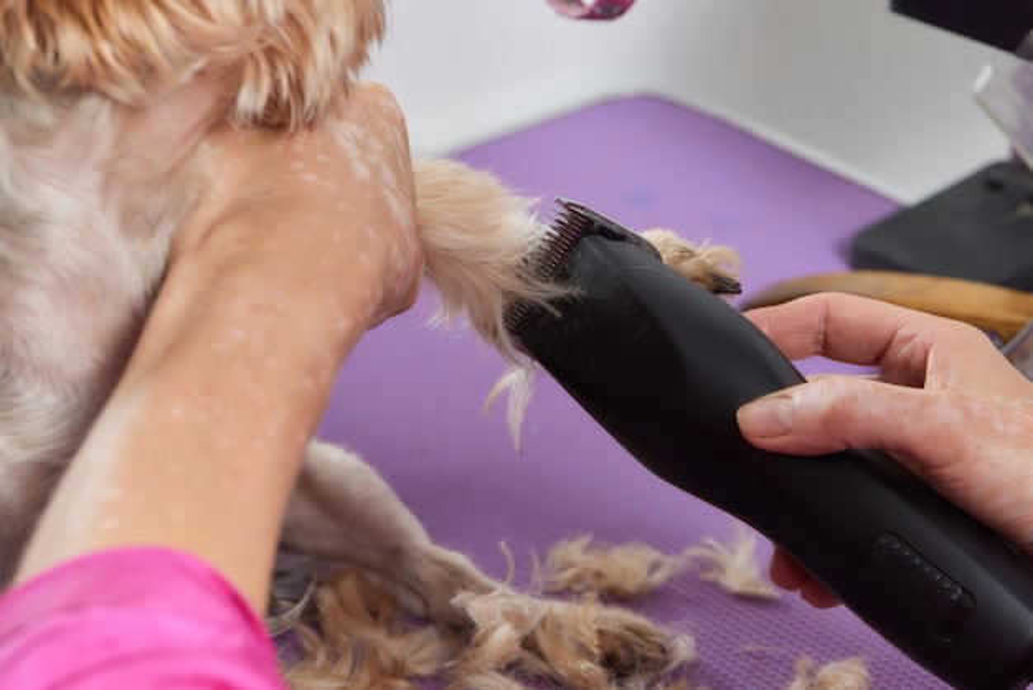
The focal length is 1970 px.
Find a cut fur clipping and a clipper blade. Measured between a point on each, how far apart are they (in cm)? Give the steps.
Cut fur clipping: at (608, 568), depth ≈ 62.5 cm
Clipper blade: at (561, 248), depth ≈ 56.2 cm
Difference in the image plane ≈ 10.0 cm
Depth difference = 62.5 − 56.2 = 6.3 cm
Straight-line distance = √(difference in the image plane² + depth difference²) = √(10.0² + 6.3²) = 11.8 cm
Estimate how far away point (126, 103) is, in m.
0.46
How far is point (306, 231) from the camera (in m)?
0.46
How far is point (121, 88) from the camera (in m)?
0.46
